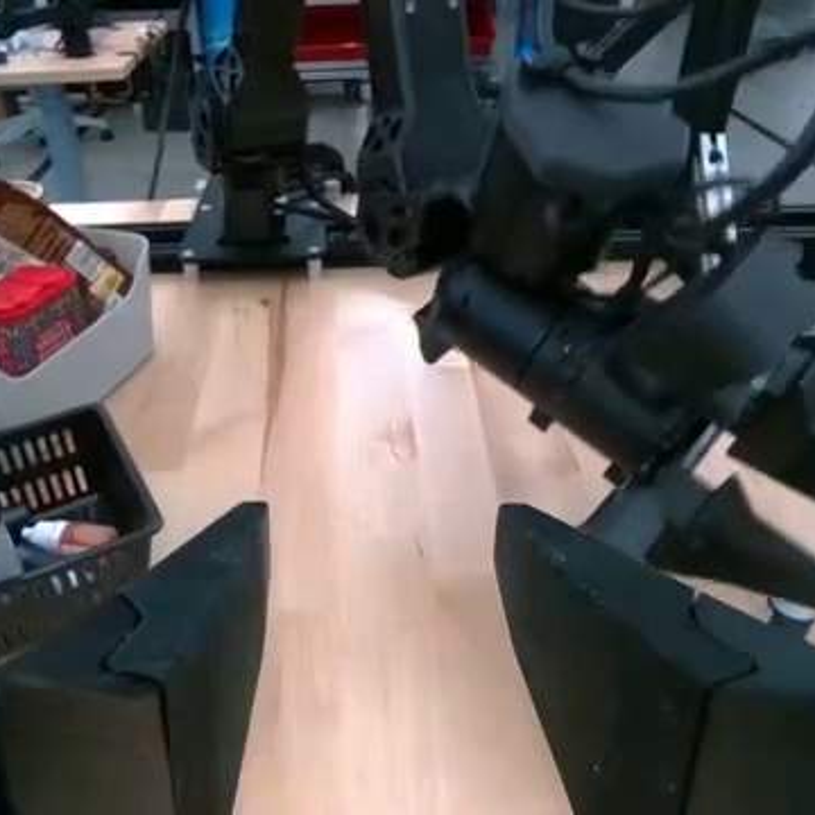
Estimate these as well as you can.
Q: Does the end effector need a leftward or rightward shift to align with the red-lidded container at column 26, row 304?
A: left
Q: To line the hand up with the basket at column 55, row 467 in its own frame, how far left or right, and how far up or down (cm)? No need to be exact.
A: left: 16 cm and down: 11 cm
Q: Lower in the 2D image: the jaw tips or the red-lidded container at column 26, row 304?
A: the jaw tips
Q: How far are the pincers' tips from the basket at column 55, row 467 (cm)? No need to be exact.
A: approx. 33 cm
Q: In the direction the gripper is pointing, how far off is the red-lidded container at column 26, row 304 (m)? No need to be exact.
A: approx. 0.33 m
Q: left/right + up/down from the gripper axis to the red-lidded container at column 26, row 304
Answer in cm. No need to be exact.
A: left: 19 cm and down: 3 cm
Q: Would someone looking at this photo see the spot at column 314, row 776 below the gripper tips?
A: yes
